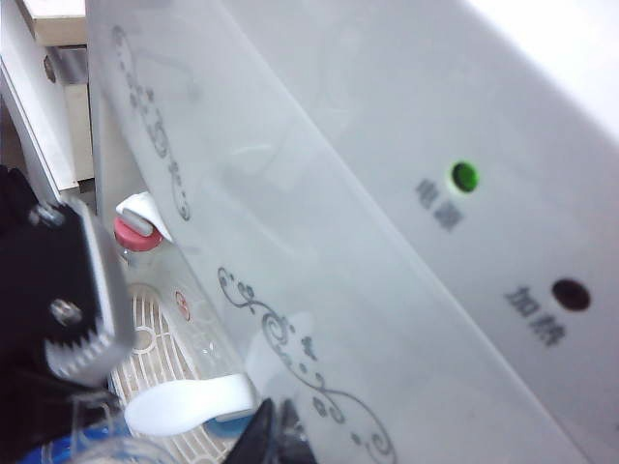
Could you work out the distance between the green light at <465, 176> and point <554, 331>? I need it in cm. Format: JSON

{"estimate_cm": 2.8}

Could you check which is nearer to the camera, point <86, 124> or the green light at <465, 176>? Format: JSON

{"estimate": "green light at <465, 176>"}

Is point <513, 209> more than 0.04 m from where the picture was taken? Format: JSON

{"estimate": true}

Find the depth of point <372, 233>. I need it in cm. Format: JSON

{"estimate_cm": 9.3}

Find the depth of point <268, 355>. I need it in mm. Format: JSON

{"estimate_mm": 150}

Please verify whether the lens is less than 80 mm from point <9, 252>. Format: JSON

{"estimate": false}

